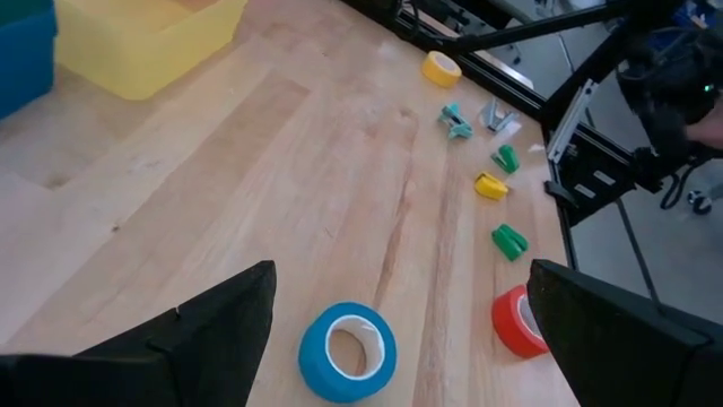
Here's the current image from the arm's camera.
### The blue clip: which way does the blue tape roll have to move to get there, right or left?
Right.

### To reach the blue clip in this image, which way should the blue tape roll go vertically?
Up.

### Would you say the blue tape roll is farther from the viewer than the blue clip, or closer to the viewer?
Closer.

